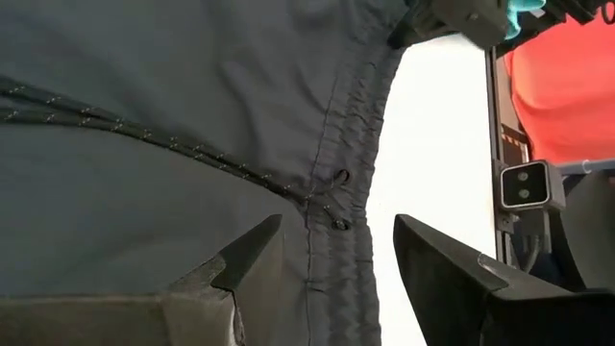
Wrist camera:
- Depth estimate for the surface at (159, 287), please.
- About 17.0 centimeters.
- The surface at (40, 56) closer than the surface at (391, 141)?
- Yes
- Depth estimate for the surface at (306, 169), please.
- 22.9 centimeters or so.
